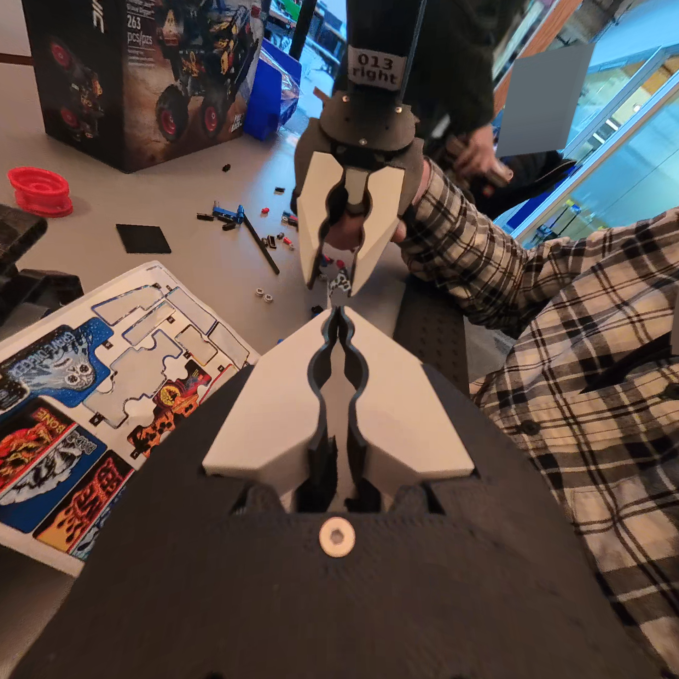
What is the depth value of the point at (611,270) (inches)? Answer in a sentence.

The camera depth at the point at (611,270) is 10.9 in.

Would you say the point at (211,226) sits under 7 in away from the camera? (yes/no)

No.

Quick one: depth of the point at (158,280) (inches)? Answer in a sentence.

The camera's distance to the point at (158,280) comes out to 6.6 in.

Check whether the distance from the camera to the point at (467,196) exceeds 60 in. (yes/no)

No.

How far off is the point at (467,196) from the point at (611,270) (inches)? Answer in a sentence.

Between the point at (611,270) and the point at (467,196), the distance is 25.2 in.

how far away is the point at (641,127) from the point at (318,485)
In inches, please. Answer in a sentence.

The estimated distance from the point at (641,127) to the point at (318,485) is 182.3 in.

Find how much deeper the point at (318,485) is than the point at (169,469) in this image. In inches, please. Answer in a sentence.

Along the viewing axis, the point at (318,485) lies beyond the point at (169,469) by 4.7 in.

